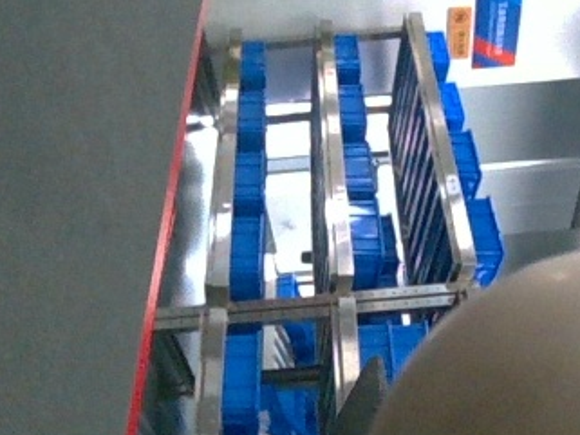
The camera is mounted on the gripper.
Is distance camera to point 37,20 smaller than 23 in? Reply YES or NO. YES
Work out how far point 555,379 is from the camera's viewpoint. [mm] Approximately 71 mm
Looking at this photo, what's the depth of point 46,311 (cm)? Approximately 39.0 cm
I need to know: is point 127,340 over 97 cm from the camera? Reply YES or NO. NO
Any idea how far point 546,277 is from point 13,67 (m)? Approximately 0.360 m
